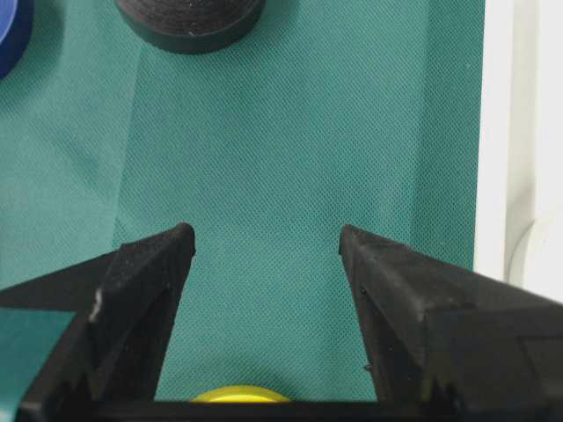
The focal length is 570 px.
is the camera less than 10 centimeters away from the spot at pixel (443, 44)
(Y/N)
N
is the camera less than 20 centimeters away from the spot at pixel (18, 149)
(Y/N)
N
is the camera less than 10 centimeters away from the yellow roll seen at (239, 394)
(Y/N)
N
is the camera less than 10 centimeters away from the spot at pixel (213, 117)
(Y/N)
N
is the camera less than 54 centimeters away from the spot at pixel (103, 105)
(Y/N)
Y
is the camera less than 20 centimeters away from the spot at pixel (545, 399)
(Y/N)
Y
